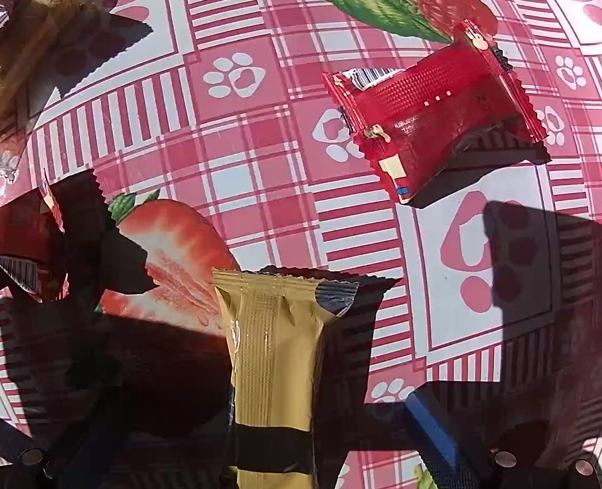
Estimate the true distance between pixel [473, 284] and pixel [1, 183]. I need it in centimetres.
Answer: 21.7 cm
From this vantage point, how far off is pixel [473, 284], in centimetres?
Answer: 12.4 cm
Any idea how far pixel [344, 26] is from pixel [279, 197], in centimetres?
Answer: 8.3 cm
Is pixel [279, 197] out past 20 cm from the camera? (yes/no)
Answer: No
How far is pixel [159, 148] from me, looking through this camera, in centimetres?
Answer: 10.9 cm
